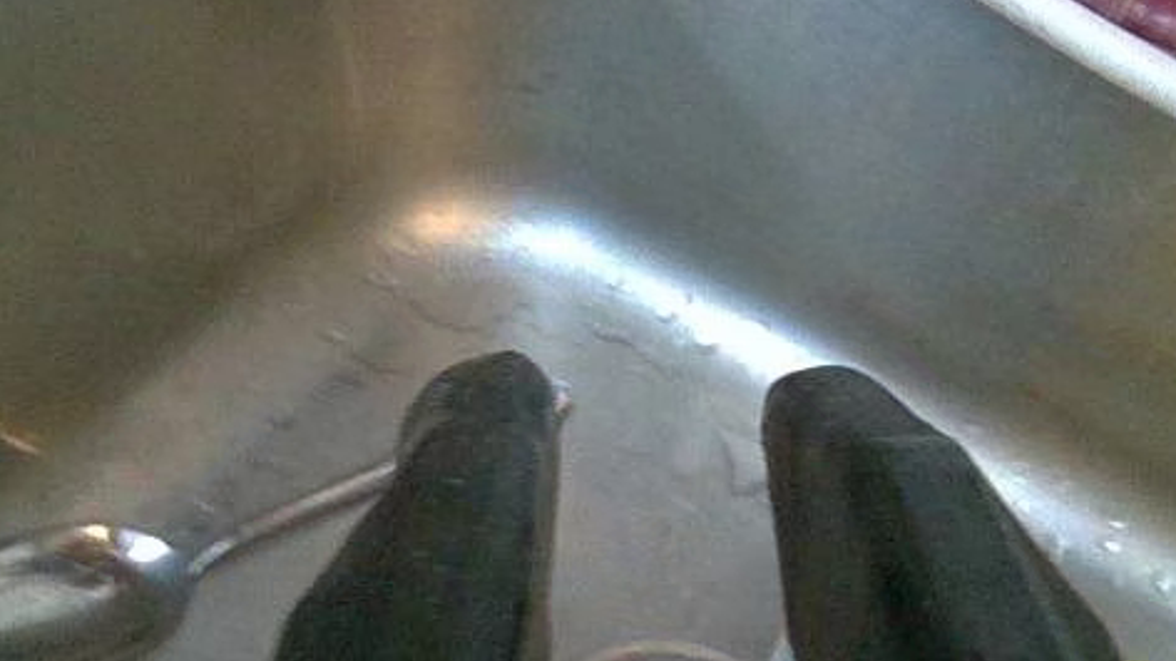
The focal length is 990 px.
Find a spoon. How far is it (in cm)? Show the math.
Pixel: (70, 592)
Opposite edges: (132, 528), (156, 645)
Size in pixels = √((156 − 132)² + (645 − 528)²) = 119 px
True size ≈ 3.3 cm
Depth = focal length × true size / size in pixels = 990 × 3.3 / 119 = 27.5 cm
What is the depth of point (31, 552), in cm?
25.3
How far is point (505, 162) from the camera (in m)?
0.310
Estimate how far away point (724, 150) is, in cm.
28.2
